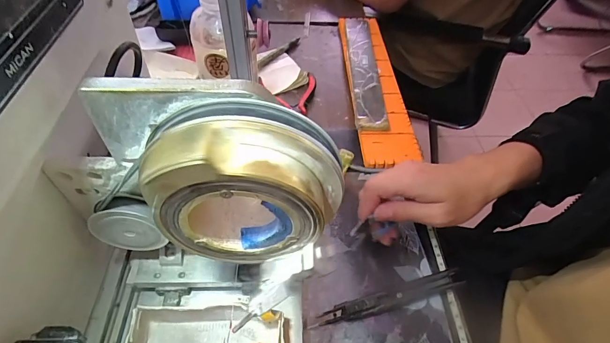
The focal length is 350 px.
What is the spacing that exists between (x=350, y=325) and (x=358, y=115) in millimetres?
258

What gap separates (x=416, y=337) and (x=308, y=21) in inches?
20.95

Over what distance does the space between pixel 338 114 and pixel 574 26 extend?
199.7 centimetres

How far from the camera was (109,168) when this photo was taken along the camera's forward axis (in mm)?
232

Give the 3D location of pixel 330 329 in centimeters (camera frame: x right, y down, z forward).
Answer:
(2.2, 13.9, 31.2)

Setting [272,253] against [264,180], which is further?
[272,253]

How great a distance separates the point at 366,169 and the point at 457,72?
1.887 ft

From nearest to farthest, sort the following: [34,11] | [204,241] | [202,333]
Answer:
1. [34,11]
2. [204,241]
3. [202,333]

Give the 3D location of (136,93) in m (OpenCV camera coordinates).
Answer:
(-0.088, -0.041, 0.185)

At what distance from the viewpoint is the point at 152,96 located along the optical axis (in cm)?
18.7

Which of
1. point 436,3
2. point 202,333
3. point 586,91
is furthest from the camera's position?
point 586,91

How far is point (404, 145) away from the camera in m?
0.443

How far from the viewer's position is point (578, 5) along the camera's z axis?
5.912ft

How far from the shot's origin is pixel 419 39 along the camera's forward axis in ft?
2.501

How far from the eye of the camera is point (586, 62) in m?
1.608

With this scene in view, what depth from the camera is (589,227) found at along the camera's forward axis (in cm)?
30.0

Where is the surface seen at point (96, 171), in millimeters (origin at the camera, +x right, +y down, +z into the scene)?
(-137, 0, 232)

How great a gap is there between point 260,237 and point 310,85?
1.071 ft

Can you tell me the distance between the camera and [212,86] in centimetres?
18.7

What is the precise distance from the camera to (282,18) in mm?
623

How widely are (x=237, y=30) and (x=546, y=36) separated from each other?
6.553 ft

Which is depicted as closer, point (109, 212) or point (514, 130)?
point (109, 212)

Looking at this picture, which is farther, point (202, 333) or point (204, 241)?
point (202, 333)
